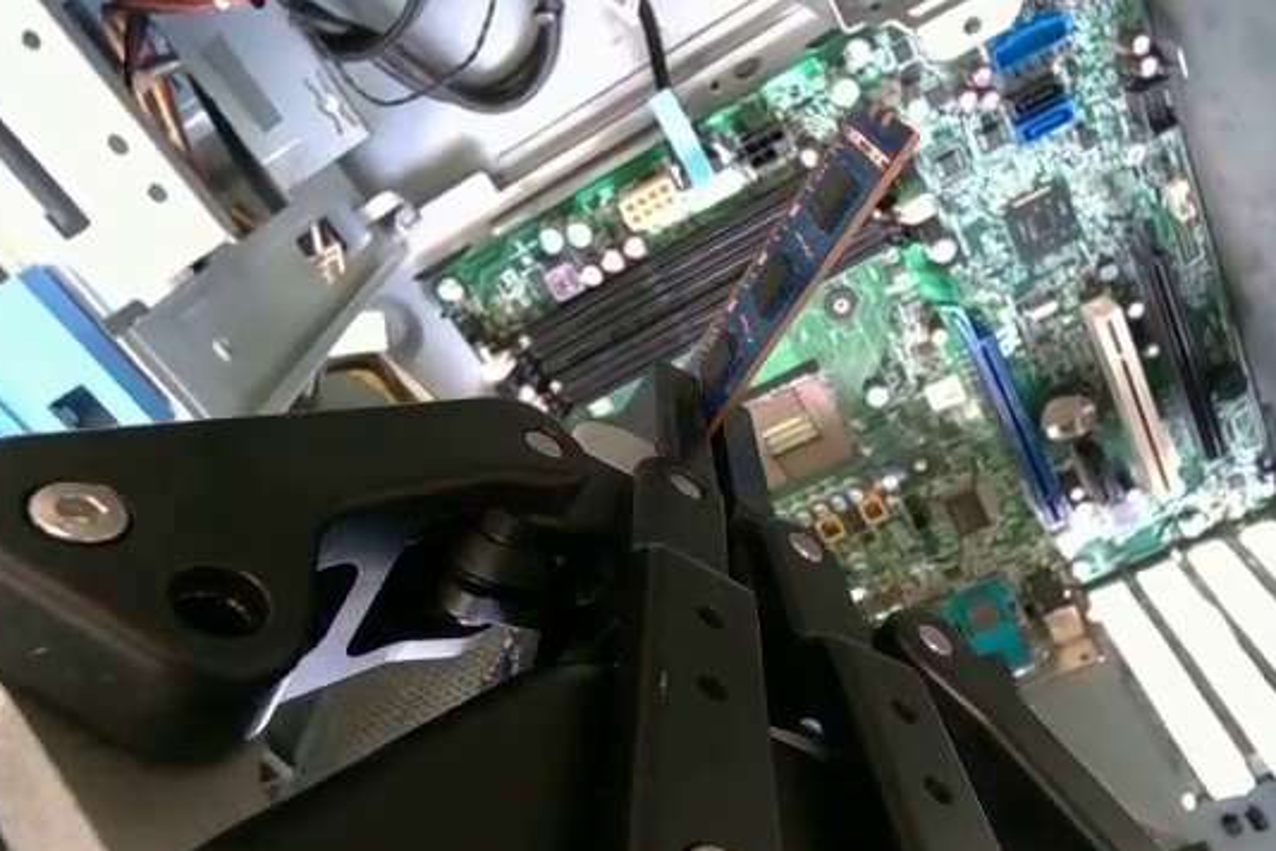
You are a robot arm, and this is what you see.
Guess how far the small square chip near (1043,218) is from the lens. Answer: 32.0 centimetres
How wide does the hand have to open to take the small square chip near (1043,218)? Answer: 2.2 centimetres
